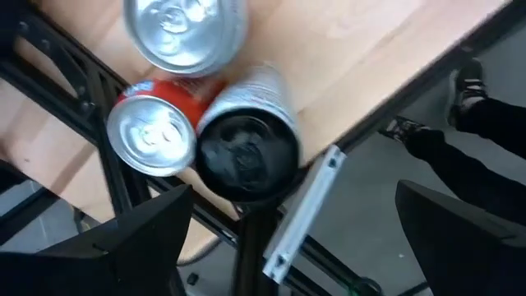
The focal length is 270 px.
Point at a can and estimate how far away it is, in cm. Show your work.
Pixel: (249, 157)
Edge pixels: (196, 145), (298, 127)
Span in pixels = sqrt((298 - 196)^2 + (145 - 127)^2) = 104 px
Actual span: about 5.1 cm
Distance from the camera = focal length * actual span / span in pixels = 270 * 5.1 / 104 = 13.2 cm
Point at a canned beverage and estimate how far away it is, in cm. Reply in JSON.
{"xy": [158, 111], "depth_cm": 15.9}
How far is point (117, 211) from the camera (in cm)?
18.5
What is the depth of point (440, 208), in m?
0.080
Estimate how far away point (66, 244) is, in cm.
6.3
